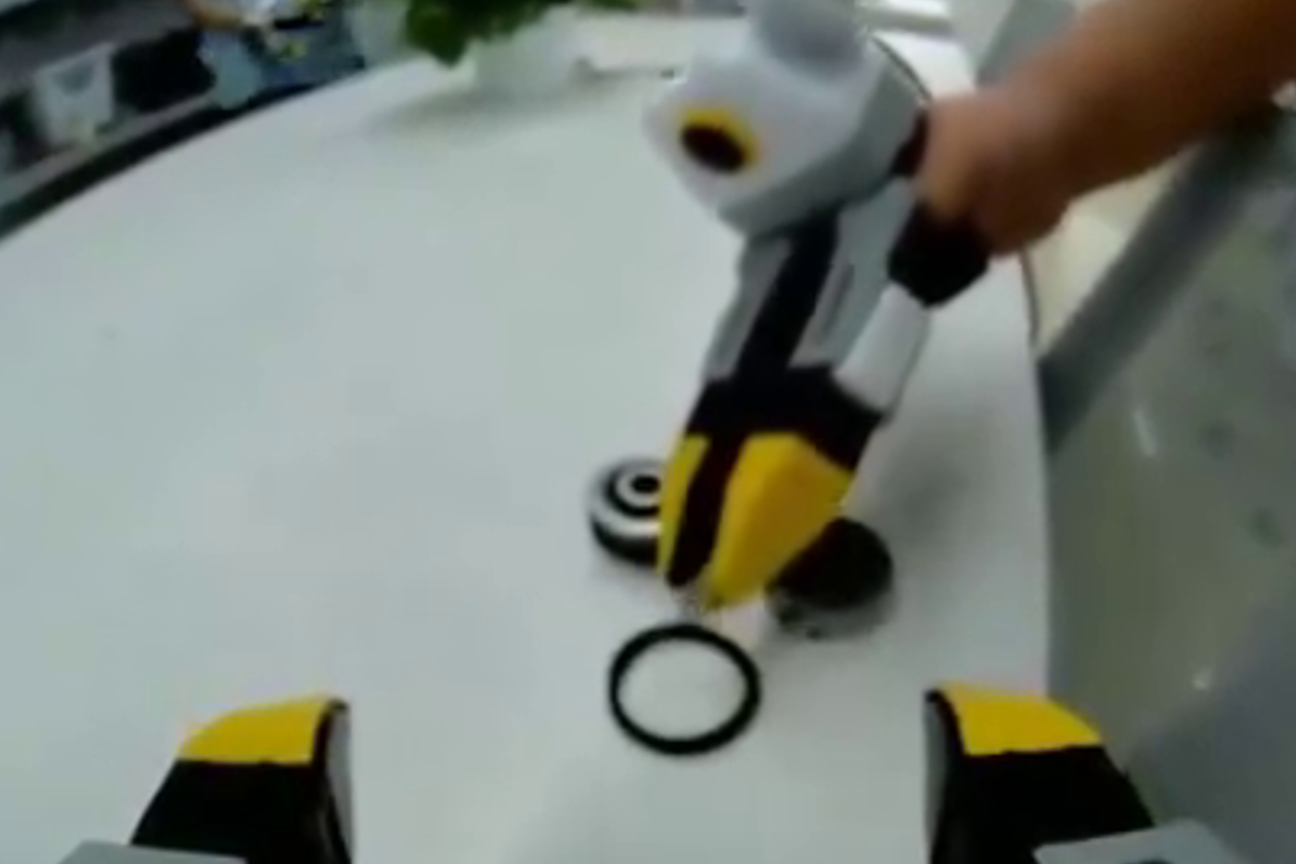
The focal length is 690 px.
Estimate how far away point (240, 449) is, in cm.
29.5
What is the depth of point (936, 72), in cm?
106.0
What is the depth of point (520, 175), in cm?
59.0
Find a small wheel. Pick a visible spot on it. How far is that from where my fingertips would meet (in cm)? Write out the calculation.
Where the fingertips would meet: at (645, 707), depth: about 11.6 cm
Small wheel: at (627, 488), depth: about 24.3 cm
Forward = object depth - fingertip depth = 24.3 - 11.6 = 12.7 cm
Right of the fingertips: about -0.3 cm
Down from the fingertips: about -2.2 cm
Straight-line distance = sqrt(forward^2 + right^2 + down^2) = sqrt(12.7^2 + (-0.3)^2 + (-2.2)^2) = 12.9 cm
